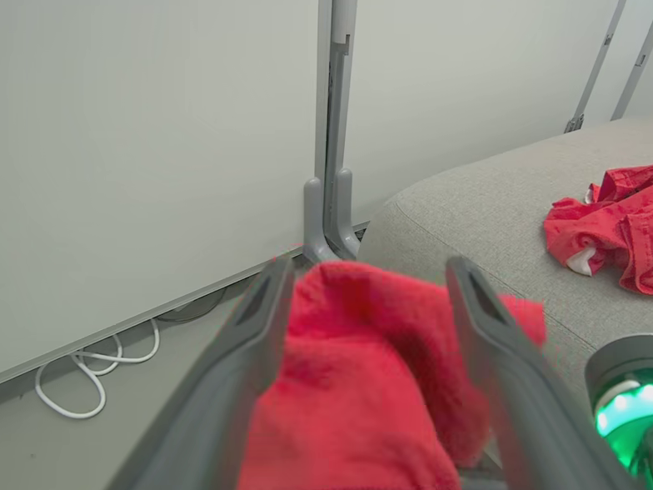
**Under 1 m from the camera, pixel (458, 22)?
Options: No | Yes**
Yes

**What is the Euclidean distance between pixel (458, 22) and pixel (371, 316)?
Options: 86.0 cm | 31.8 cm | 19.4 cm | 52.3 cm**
86.0 cm

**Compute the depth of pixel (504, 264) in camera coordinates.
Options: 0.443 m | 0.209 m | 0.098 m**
0.443 m

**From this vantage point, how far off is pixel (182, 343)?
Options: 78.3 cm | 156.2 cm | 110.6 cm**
78.3 cm

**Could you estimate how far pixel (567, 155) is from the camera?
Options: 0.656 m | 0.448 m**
0.656 m

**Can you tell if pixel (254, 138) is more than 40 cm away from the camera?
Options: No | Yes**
Yes

